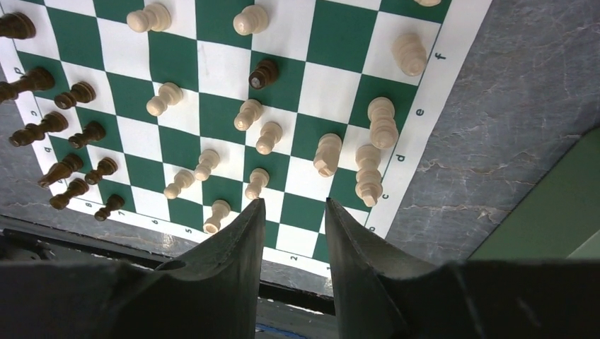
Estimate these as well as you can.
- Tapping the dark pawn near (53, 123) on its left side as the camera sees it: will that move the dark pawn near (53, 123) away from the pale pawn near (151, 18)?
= no
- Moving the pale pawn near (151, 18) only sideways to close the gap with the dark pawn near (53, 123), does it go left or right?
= left
